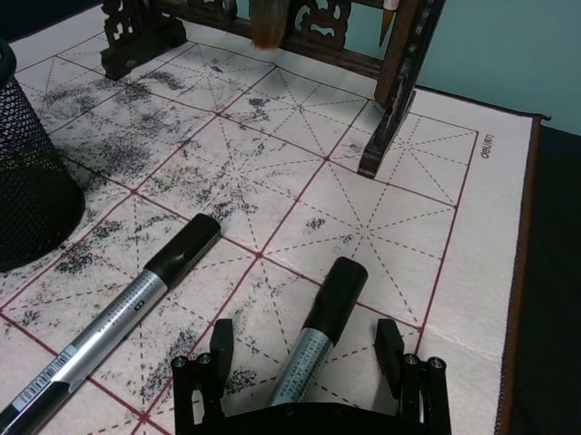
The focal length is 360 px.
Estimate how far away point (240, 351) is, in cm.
18.1
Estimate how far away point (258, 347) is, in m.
0.183
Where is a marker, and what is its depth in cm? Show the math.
Position in the image: (55, 384)
Edge pixels: (98, 317), (121, 339)
Size in pixels = √((121 − 98)² + (339 − 317)²) = 32 px
Physical size ≈ 1.5 cm
Distance from the camera = focal length × physical size ÷ size in pixels = 360 × 1.5 ÷ 32 = 16.9 cm
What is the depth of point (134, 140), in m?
0.278
